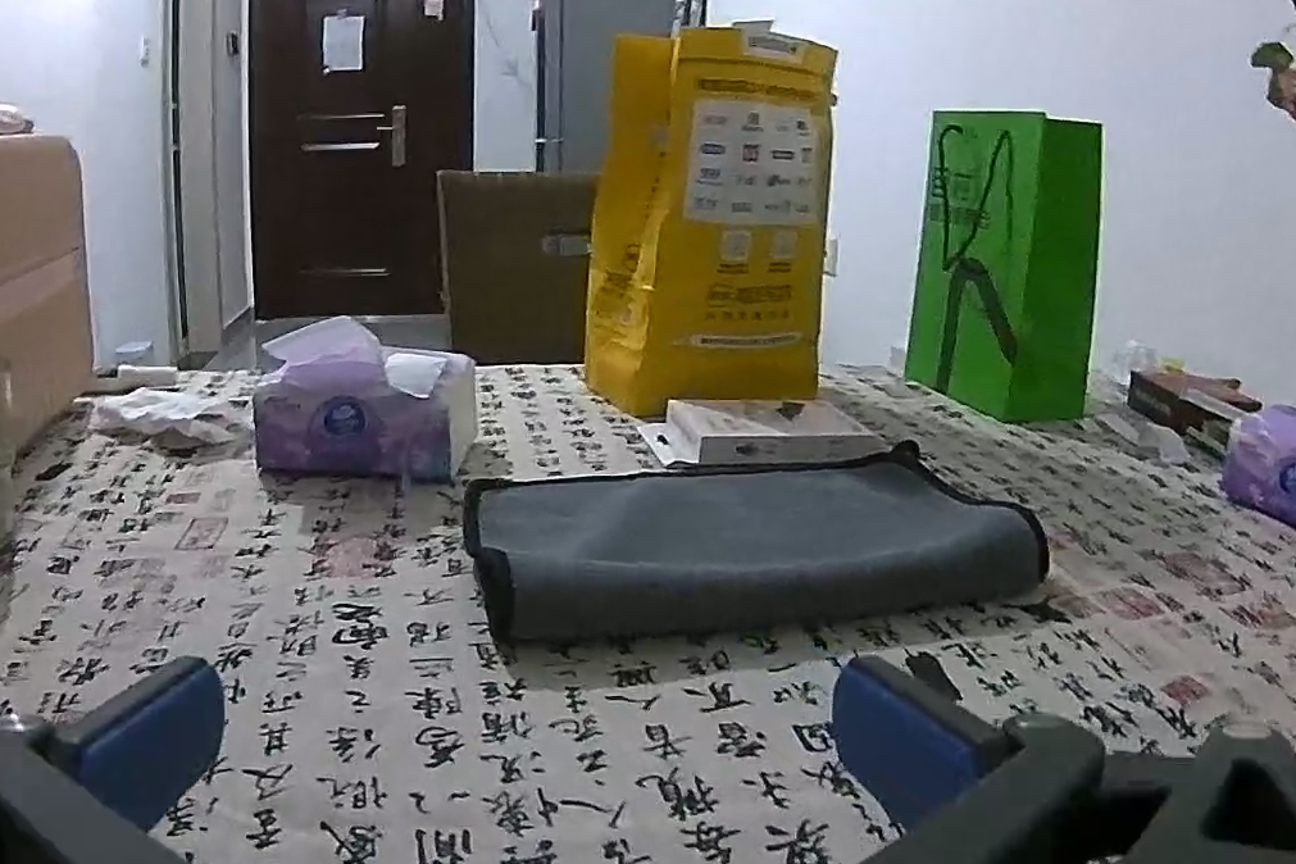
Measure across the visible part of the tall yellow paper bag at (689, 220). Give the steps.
True size ~ 19.5 cm
Edge pixels: (592, 214), (824, 230)
Size in pixels = sqrt((824 - 592)**2 + (230 - 214)**2) = 233 px
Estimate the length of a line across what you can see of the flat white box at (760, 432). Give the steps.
True size ~ 15.2 cm
Edge pixels: (663, 432), (873, 434)
Size in pixels = sqrt((873 - 663)**2 + (434 - 432)**2) = 210 px
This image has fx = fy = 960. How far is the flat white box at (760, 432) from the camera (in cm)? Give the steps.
Distance from the camera = focal length * true size / size in pixels = 960 * 15.2 / 210 = 69.5 cm
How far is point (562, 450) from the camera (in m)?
0.680
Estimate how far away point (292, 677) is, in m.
0.383
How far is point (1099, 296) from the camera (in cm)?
117.3
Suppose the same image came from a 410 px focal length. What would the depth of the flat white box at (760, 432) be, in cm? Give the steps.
Distance from the camera = focal length * true size / size in pixels = 410 * 15.2 / 210 = 29.7 cm
